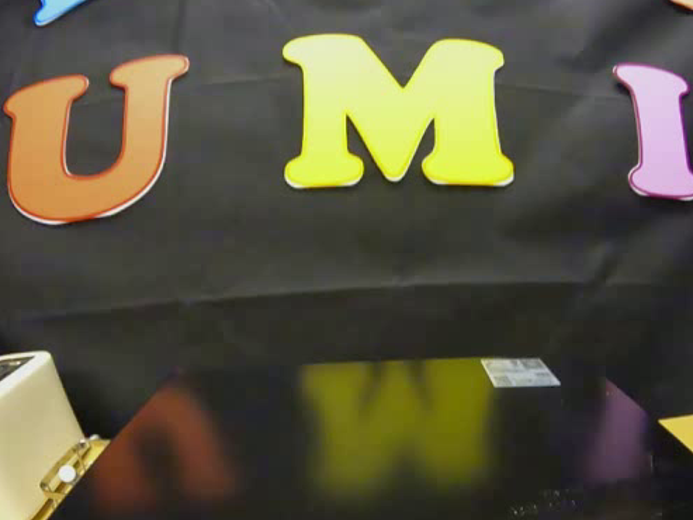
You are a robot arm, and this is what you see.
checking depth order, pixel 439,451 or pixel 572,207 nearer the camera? pixel 439,451
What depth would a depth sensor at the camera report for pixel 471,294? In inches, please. 24.4
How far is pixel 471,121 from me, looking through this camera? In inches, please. 24.5
